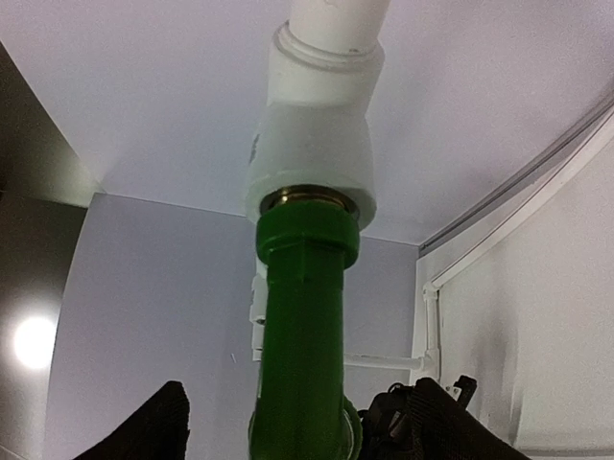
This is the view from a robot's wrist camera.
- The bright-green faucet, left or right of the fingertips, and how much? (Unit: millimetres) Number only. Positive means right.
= -1
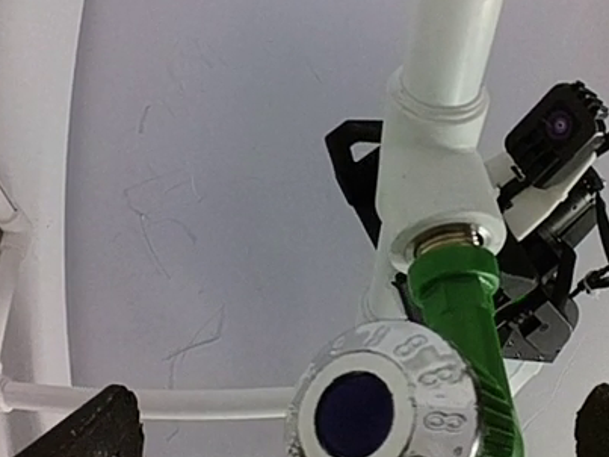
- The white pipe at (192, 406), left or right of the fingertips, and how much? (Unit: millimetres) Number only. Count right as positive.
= -136
